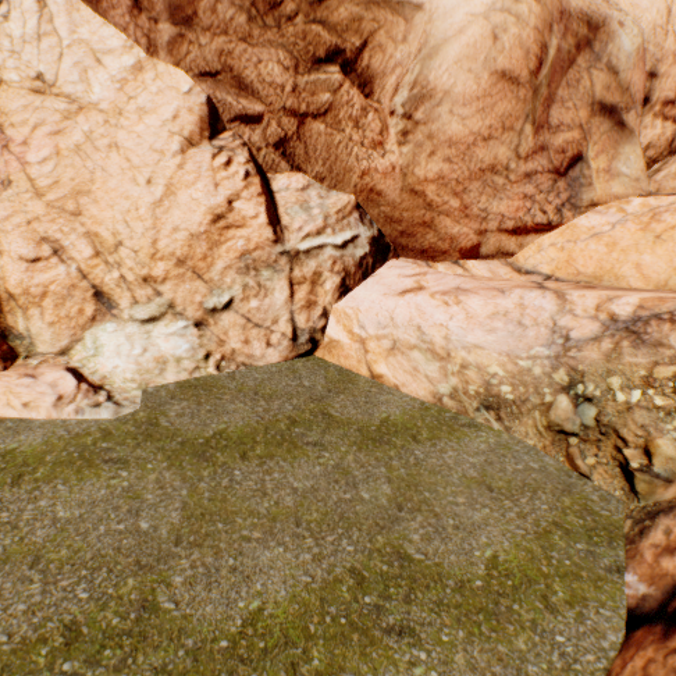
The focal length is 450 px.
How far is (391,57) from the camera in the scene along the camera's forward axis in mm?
10048

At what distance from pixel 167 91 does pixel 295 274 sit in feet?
17.4

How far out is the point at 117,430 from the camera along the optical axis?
683cm

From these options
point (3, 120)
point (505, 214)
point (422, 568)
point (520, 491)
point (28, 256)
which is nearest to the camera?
point (422, 568)

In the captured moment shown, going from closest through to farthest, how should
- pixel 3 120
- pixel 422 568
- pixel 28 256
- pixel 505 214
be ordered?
pixel 422 568
pixel 28 256
pixel 3 120
pixel 505 214

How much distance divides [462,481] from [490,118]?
8.00 m

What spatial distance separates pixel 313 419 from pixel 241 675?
4.21 m

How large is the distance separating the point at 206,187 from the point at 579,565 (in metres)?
9.28

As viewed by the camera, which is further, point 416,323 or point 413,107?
point 413,107

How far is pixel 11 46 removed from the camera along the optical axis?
9443 mm

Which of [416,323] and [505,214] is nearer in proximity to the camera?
[416,323]

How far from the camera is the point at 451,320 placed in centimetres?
935

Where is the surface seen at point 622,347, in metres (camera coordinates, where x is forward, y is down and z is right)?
(7.04, 0.12, 4.29)

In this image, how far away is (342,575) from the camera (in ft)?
17.5

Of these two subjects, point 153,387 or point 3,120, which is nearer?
point 153,387

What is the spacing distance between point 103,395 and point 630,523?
27.0 ft

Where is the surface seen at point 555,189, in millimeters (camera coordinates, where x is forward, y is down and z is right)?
(11336, -3709, 5387)

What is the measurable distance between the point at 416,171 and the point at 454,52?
2534 mm

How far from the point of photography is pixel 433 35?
386 inches

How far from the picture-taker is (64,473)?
5901 millimetres

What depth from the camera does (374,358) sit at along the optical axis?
9.55 metres

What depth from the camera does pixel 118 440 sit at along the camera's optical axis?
6.64 m

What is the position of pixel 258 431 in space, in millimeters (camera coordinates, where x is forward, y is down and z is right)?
(7395, 1554, -1352)
